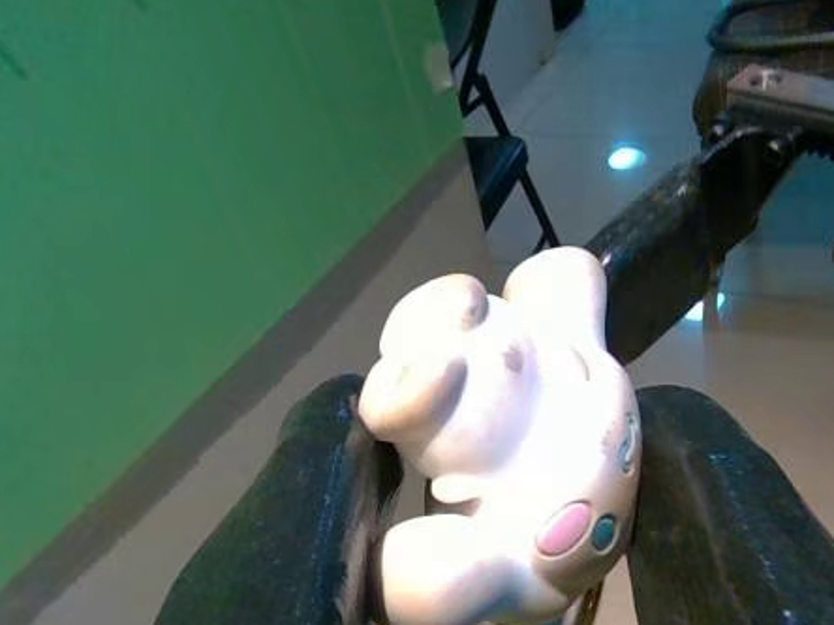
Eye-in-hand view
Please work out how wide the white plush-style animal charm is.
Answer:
About 3 cm.
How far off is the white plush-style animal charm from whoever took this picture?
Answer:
About 8 cm.
